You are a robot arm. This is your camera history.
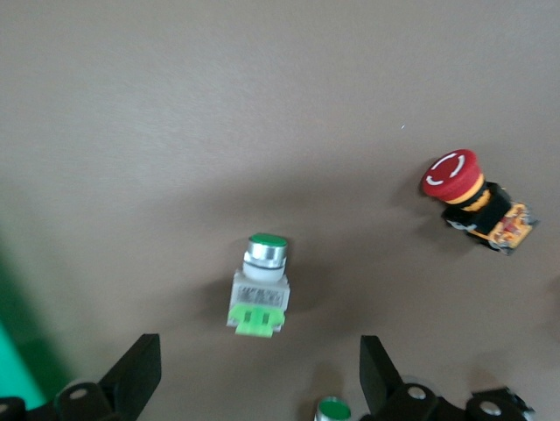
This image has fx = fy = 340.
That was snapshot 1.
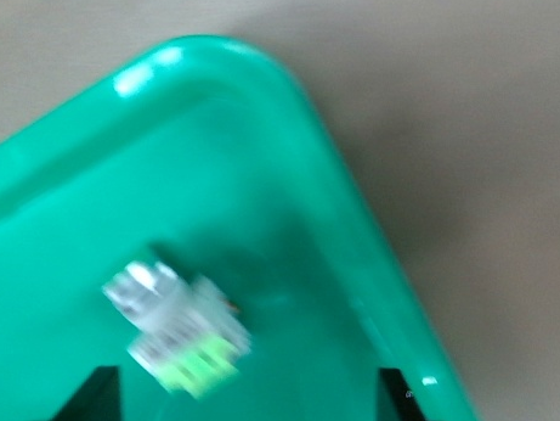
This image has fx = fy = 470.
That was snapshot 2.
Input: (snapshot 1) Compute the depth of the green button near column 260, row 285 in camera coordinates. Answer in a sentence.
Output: Along the camera's viewing axis, the green button near column 260, row 285 is 0.222 metres out.
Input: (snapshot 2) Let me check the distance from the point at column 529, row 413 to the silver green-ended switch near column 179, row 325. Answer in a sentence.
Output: The actual distance between the point at column 529, row 413 and the silver green-ended switch near column 179, row 325 is close to 0.192 metres.
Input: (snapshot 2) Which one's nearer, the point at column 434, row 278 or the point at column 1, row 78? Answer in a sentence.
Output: Comparing the point at column 434, row 278 and the point at column 1, row 78, the smaller distance from the camera belongs to the point at column 1, row 78.
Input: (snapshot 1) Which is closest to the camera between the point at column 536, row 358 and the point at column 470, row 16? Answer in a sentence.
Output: Between the point at column 470, row 16 and the point at column 536, row 358, the nearer to the camera turns out to be the point at column 470, row 16.
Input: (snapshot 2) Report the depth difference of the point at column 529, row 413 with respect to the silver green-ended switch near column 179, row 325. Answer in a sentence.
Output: The camera's distance to the point at column 529, row 413 is greater than its distance to the silver green-ended switch near column 179, row 325 by 0.054 metres.
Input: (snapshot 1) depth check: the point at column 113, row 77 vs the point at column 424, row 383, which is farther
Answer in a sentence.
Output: Comparing the point at column 113, row 77 with the point at column 424, row 383, the object at greater depth is the point at column 424, row 383.
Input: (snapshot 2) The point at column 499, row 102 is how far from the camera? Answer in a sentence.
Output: The point at column 499, row 102 is at a depth of 0.196 metres.
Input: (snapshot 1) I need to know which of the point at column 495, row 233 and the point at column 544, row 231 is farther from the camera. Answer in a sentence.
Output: Measured from the camera, the farther of the point at column 495, row 233 and the point at column 544, row 231 is the point at column 544, row 231.
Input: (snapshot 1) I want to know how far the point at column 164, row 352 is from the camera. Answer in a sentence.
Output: The scene depth at the point at column 164, row 352 is 0.250 metres.
